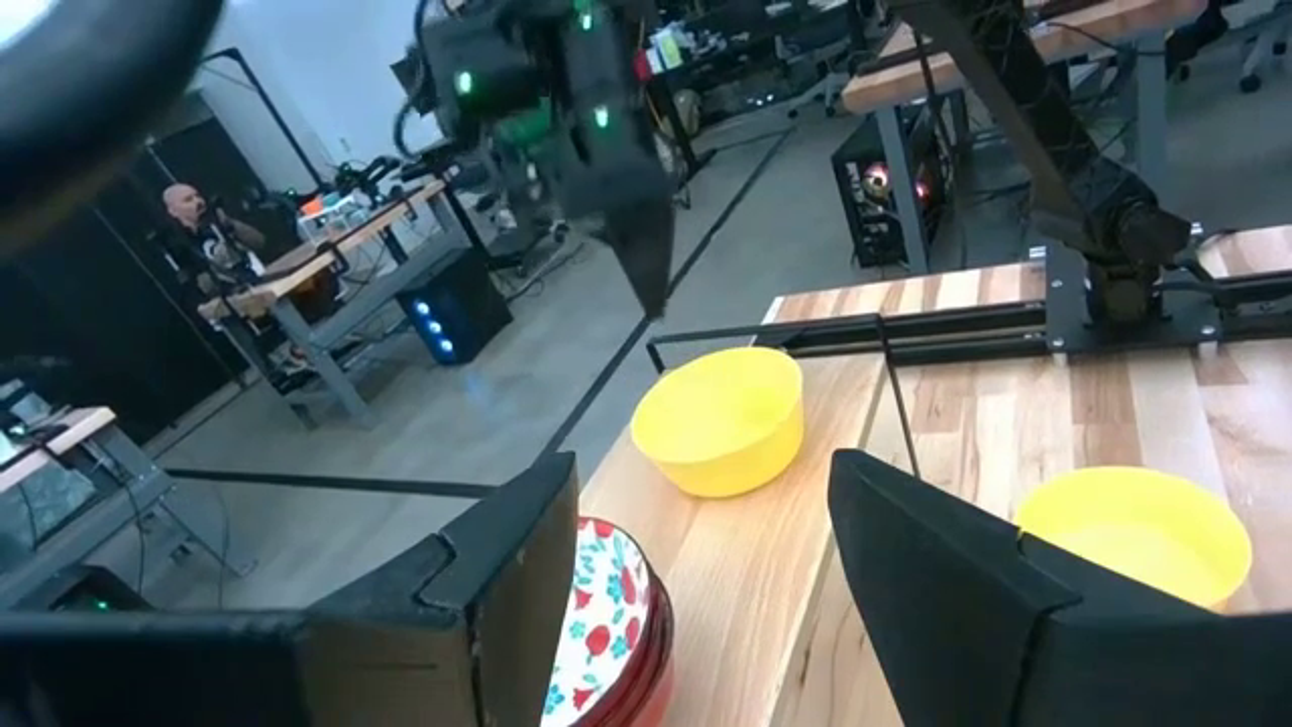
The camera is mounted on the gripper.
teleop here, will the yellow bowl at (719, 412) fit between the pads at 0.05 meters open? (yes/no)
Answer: no
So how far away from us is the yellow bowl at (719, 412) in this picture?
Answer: 0.442 meters
